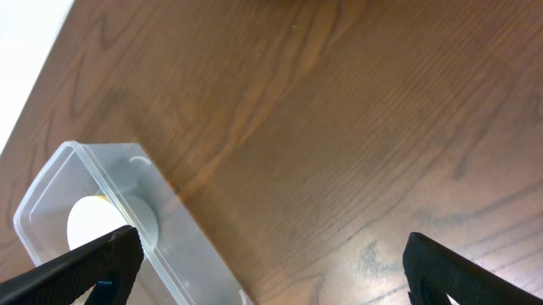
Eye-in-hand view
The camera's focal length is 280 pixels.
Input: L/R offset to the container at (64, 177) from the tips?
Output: 26.7 cm left
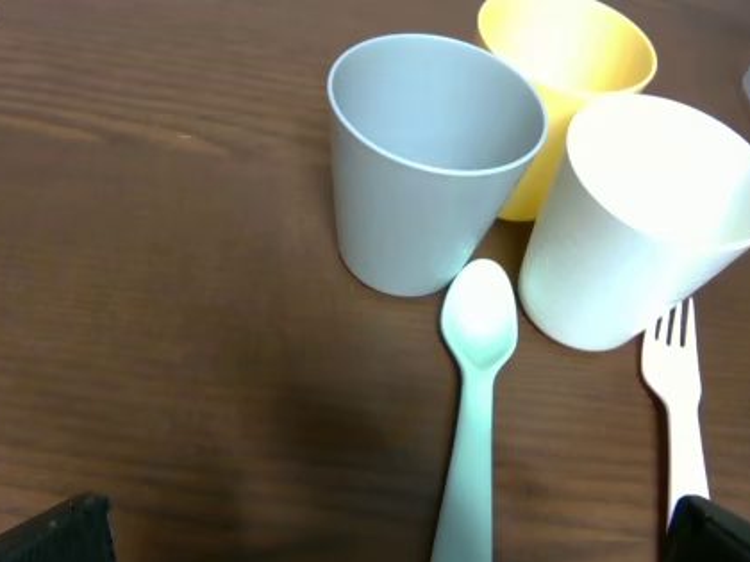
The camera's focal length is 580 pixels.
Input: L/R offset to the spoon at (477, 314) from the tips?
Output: 4.2 cm right
